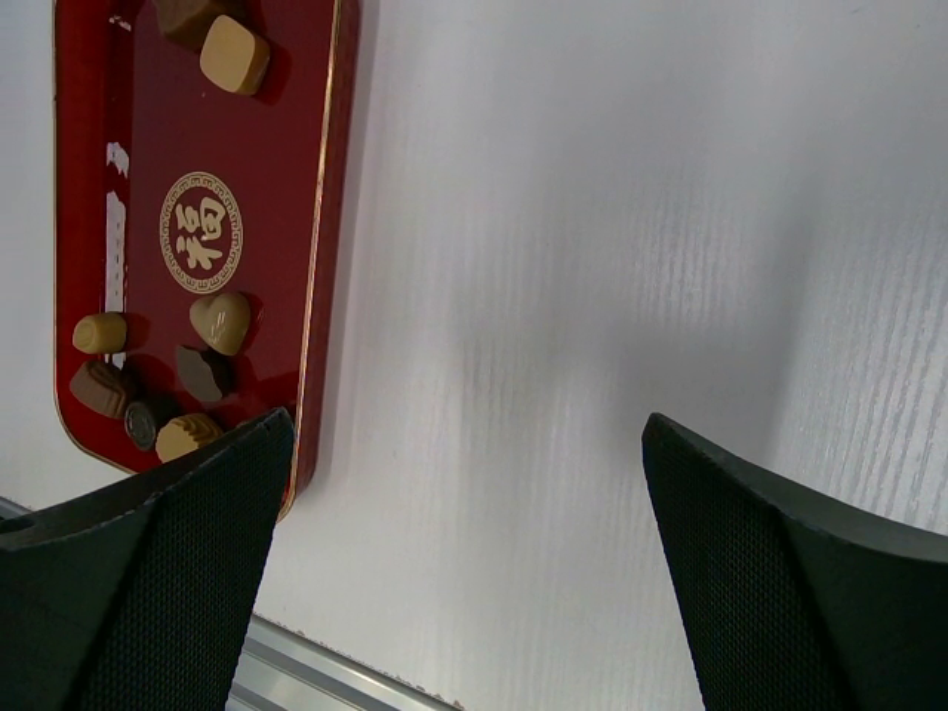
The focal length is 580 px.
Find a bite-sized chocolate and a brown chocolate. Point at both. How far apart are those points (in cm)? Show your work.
Bite-sized chocolate: at (145, 415), depth ≈ 27.3 cm
Brown chocolate: at (185, 21), depth ≈ 23.5 cm
Difference across the image ≈ 17.0 cm
Depth difference = 27.3 - 23.5 = 3.8 cm
Straight-line distance = sqrt(difference across the image^2 + depth difference^2) = sqrt(17.0^2 + 3.8^2) = 17.4 cm
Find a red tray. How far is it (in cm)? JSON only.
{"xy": [153, 141], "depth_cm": 27.1}
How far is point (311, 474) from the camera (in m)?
0.249
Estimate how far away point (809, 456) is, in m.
0.168
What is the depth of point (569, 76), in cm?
18.5
